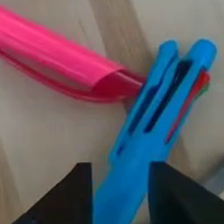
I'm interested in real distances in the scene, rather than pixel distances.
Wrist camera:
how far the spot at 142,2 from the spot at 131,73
~2.7 centimeters
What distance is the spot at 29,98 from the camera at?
~13.6 centimeters
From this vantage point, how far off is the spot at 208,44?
~13.0 centimeters
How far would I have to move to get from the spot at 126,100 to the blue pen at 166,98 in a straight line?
~1.4 centimeters
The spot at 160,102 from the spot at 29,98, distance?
~4.4 centimeters
